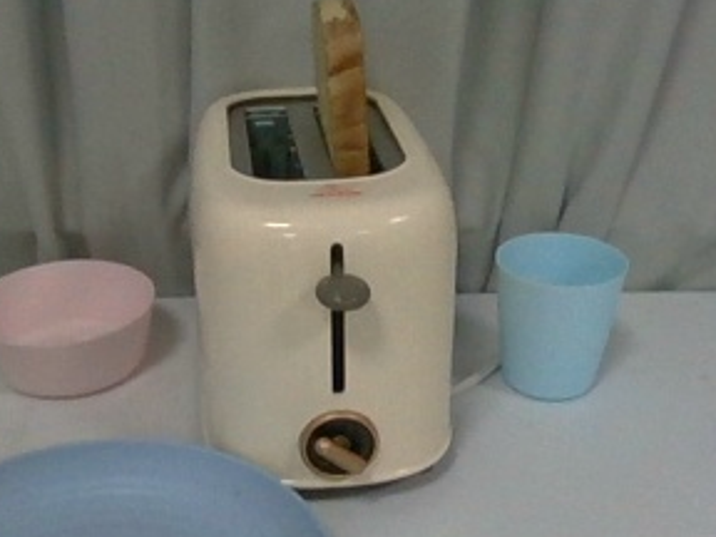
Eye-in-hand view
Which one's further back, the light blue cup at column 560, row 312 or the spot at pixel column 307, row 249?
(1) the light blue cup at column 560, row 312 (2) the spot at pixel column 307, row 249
1
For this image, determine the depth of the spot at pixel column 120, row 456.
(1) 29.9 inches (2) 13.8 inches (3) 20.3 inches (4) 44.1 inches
3
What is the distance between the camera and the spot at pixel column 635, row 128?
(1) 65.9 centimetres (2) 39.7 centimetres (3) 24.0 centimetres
1
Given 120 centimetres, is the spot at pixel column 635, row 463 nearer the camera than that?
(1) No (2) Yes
2
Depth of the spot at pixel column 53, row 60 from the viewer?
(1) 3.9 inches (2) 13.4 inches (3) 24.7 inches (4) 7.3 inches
3
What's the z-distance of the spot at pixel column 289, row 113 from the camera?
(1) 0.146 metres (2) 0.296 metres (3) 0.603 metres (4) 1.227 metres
3
